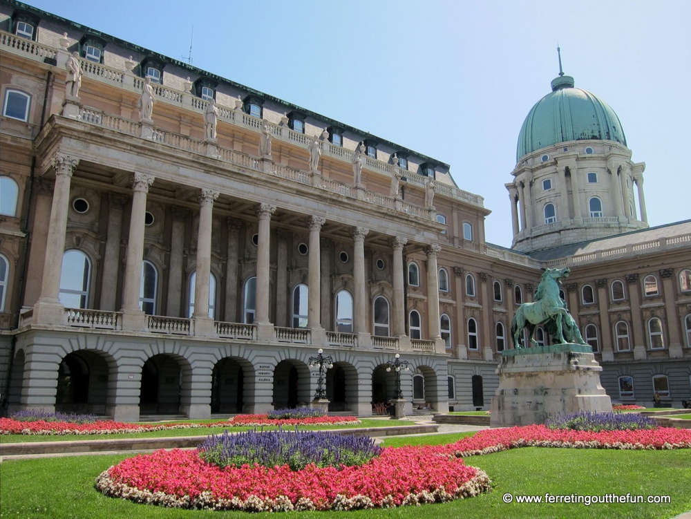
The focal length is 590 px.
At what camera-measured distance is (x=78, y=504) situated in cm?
971

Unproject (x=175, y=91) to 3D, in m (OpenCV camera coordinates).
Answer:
(-11.43, -11.31, 39.50)

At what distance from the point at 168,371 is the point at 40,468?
24028 mm

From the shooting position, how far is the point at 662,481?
12.5 m

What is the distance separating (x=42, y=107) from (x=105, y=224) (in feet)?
25.1

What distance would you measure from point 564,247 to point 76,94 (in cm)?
6117

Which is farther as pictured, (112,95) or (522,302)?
(522,302)

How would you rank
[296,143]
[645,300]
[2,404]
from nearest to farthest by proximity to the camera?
[2,404]
[296,143]
[645,300]

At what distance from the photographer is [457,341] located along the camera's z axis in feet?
183

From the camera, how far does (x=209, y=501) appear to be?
999 cm

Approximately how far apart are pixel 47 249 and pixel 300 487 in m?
24.5

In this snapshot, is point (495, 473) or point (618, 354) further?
point (618, 354)

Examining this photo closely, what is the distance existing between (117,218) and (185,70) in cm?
1334

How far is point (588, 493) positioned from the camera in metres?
11.4

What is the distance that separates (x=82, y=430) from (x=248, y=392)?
1406 cm

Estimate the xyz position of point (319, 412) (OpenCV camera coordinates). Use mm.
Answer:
(-1439, 8482, 32562)

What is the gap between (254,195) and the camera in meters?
38.3

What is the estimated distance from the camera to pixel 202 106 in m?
41.0

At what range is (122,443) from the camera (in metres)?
17.8

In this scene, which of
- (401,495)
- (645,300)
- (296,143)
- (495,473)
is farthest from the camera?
(645,300)

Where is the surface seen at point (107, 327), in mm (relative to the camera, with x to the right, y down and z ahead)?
(-12441, 3539, 30641)

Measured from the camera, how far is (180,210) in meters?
39.1
